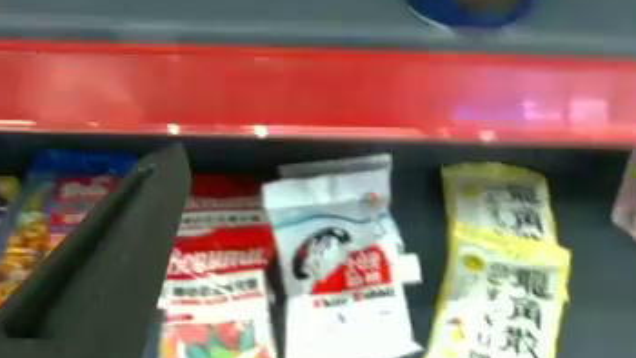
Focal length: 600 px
Prompt: Is pixel (493, 222) further back in the scene than pixel (131, 102)?
Response: yes

Prompt: Let me know the depth of pixel (593, 264). Measure in centimeters. Say it as you would aloud.
Response: sixty-eight centimetres

Prompt: I'd like to know which is nearer the camera: pixel (278, 202) or pixel (60, 100).
Response: pixel (60, 100)

